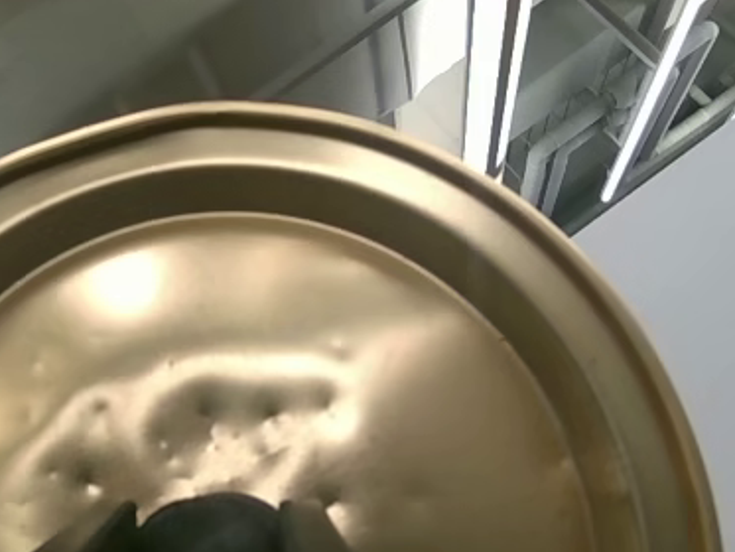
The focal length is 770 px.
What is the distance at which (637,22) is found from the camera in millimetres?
2913

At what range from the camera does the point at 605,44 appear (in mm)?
2977

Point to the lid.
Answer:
(241, 347)

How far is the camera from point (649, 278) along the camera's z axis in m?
0.793

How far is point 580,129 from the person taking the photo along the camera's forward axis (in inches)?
131.35

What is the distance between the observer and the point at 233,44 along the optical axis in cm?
159.4
